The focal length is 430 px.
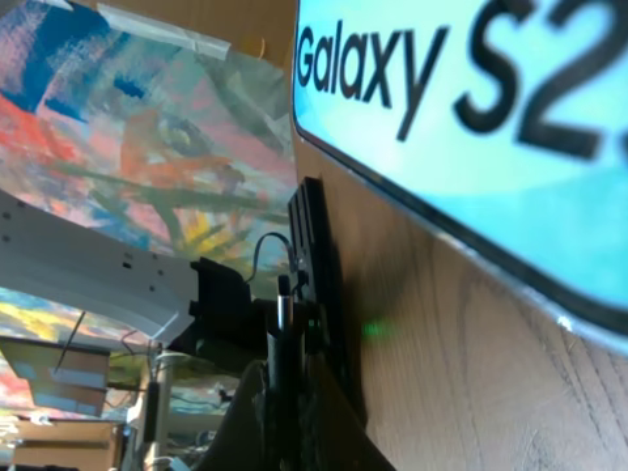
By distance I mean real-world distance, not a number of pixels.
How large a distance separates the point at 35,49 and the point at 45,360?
1240mm

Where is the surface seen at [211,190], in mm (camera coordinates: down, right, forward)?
(-120, -275, 1108)

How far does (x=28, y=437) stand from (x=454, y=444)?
4372 mm

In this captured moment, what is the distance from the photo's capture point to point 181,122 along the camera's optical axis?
923mm

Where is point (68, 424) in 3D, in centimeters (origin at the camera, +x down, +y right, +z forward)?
(150.6, -195.1, 318.5)

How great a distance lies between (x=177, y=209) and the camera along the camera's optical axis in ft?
3.807

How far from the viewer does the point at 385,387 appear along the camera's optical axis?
0.368 m

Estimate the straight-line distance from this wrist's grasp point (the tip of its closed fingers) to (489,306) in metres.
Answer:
0.225

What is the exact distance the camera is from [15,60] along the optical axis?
2.522 ft

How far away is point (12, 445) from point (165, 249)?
3.744 metres

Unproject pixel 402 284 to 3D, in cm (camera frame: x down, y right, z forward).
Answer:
(4.2, 7.4, 37.0)

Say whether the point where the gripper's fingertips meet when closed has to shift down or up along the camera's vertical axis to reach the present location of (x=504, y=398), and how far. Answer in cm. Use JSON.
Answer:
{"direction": "down", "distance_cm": 6.3}

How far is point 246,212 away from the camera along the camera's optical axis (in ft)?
3.920

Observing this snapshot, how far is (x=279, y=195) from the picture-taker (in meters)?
1.147

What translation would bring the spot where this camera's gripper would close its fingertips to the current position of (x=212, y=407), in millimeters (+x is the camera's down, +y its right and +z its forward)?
(699, -425, 1680)

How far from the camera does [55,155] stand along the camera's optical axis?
963 mm

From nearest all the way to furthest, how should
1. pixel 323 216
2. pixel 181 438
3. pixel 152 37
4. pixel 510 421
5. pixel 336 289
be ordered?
pixel 510 421, pixel 336 289, pixel 323 216, pixel 152 37, pixel 181 438

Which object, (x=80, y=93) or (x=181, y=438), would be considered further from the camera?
(x=181, y=438)

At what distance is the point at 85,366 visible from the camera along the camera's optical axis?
1.599 metres

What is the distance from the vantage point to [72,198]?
1.088m

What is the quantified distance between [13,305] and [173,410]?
77.4 centimetres

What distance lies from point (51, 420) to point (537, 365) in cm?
389.2

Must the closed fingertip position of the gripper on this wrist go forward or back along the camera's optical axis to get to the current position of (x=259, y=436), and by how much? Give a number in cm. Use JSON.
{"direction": "back", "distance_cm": 3.1}

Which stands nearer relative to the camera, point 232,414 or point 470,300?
point 232,414

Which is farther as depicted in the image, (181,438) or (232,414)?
(181,438)

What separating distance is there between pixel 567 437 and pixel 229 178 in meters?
0.950

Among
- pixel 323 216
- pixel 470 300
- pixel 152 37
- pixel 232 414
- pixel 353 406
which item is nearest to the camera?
pixel 232 414
